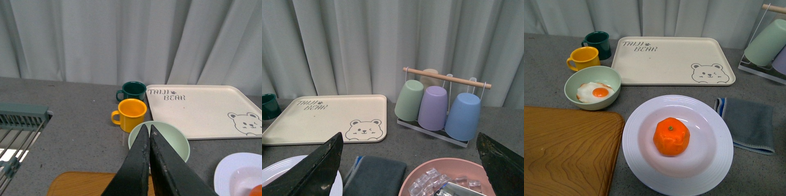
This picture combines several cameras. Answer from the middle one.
What's the camera's distance to the cup rack @ (x=449, y=76)? -> Roughly 0.468 metres
what's the side-to-side gap from the fingers to the cup rack @ (x=449, y=76) -> Right: 0.151 metres
Compute the x-y correction (tool frame, no approach) needed to point the gripper at the plate @ (x=286, y=163). -> Left: 0.263 metres, then down: 0.256 metres
gripper pushed 0.4 metres where it points... still short of the plate @ (x=286, y=163)? -> No
